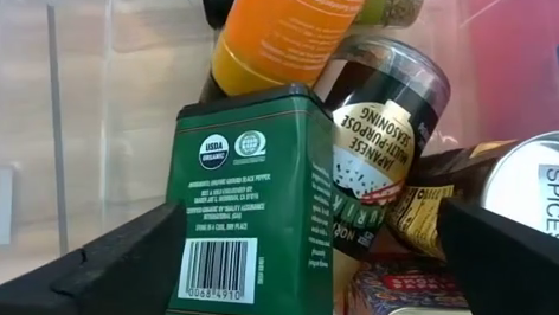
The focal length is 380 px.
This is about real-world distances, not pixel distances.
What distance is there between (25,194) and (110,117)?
0.194 feet

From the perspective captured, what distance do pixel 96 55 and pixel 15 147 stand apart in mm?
64

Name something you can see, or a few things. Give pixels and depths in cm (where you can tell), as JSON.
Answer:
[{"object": "orange bottle", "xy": [299, 1]}, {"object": "green tin", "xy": [245, 218]}, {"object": "bin", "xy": [1, 133], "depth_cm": 20.0}, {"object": "dark seasoning jar", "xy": [385, 124], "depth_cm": 14.5}]

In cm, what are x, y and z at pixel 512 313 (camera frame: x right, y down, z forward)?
(4.8, 3.2, 7.9)

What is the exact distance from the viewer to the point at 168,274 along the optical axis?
9.4 cm

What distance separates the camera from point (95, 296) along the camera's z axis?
0.06m

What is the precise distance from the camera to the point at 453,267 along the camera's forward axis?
10.0 cm

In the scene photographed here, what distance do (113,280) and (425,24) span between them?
0.21 metres

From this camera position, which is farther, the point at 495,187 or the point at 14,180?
the point at 14,180

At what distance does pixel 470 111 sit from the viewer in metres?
0.22

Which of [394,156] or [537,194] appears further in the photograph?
[394,156]

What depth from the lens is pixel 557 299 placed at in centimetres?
6.8

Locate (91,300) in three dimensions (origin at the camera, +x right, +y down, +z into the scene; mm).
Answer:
(-31, 23, 63)

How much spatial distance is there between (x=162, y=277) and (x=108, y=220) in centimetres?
12.8

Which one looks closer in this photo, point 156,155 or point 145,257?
point 145,257

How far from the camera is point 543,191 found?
117 mm

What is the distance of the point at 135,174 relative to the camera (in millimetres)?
204

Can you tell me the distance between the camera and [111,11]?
209 mm
